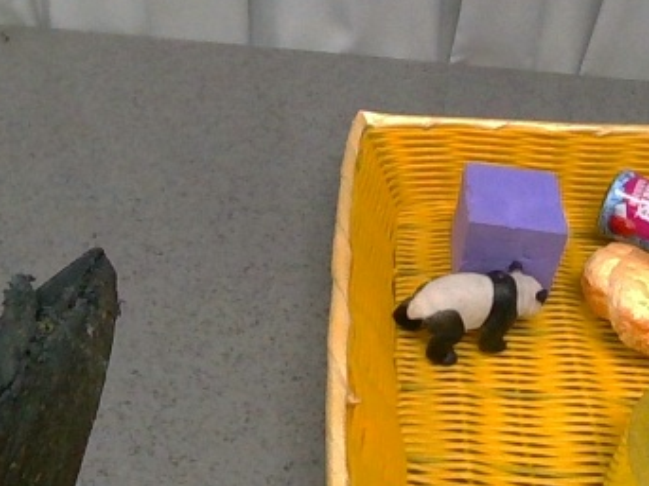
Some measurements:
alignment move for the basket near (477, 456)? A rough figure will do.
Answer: 2 inches right and 10 inches down.
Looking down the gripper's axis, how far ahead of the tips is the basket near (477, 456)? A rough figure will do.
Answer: About 7 inches.
